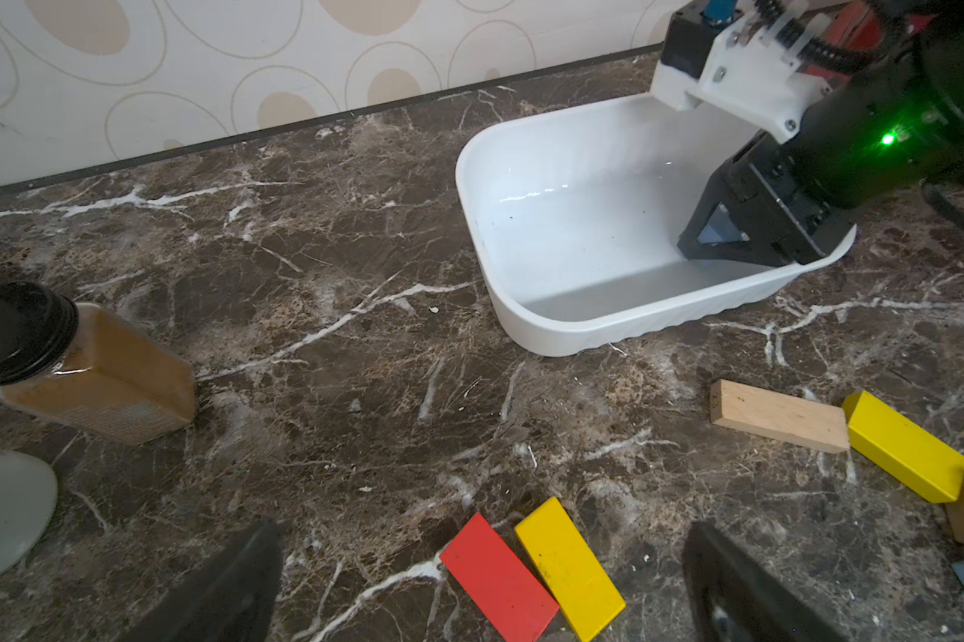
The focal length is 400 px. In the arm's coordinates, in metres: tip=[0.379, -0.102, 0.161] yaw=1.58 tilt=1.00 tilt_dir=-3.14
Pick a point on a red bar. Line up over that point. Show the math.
Red bar: at (500, 584)
Spot straight below the gripper: (483, 556)
Offset right in the picture ≈ 0.008 m
Offset up in the picture ≈ -0.012 m
Picture right, in the arm's axes = (cos(yaw), sin(yaw)) = (cos(1.58), sin(1.58)) = (-0.009, 1.000)
Picture up, in the arm's axes = (-sin(yaw), cos(yaw)) = (-1.000, -0.009)
Move = offset right · picture right + offset up · picture up = 0.008 · (-0.009, 1.000) + (-0.012) · (-1.000, -0.009) = (0.012, 0.008) m
Goal = tip + move = (0.379, -0.102) + (0.012, 0.008) = (0.391, -0.094) m
Distance to move = √(0.012² + 0.008²) = 0.014 m
Lined up before the move (within 0.02 m)? 0.014 < 0.02, so yes
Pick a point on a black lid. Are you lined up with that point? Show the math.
Black lid: at (7, 333)
Spot straight below the gripper: (483, 556)
Offset right in the picture ≈ -0.203 m
Offset up in the picture ≈ 0.077 m
Picture right, in the arm's axes = (cos(yaw), sin(yaw)) = (cos(1.58), sin(1.58)) = (-0.009, 1.000)
Picture up, in the arm's axes = (-sin(yaw), cos(yaw)) = (-1.000, -0.009)
Move = offset right · picture right + offset up · picture up = -0.203 · (-0.009, 1.000) + 0.077 · (-1.000, -0.009) = (-0.075, -0.204) m
Goal = tip + move = (0.379, -0.102) + (-0.075, -0.204) = (0.304, -0.306) m
Distance to move = √((-0.075)² + (-0.204)²) = 0.217 m
Lined up (within 0.02 m)? 0.217 ≥ 0.02, so no
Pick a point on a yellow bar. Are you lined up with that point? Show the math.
Yellow bar: at (569, 569)
Spot straight below the gripper: (483, 556)
Offset right in the picture ≈ 0.045 m
Offset up in the picture ≈ -0.005 m
Picture right, in the arm's axes = (cos(yaw), sin(yaw)) = (cos(1.58), sin(1.58)) = (-0.009, 1.000)
Picture up, in the arm's axes = (-sin(yaw), cos(yaw)) = (-1.000, -0.009)
Move = offset right · picture right + offset up · picture up = 0.045 · (-0.009, 1.000) + (-0.005) · (-1.000, -0.009) = (0.005, 0.045) m
Goal = tip + move = (0.379, -0.102) + (0.005, 0.045) = (0.384, -0.057) m
Distance to move = √(0.005² + 0.045²) = 0.045 m
Lined up (within 0.02 m)? 0.045 ≥ 0.02, so no
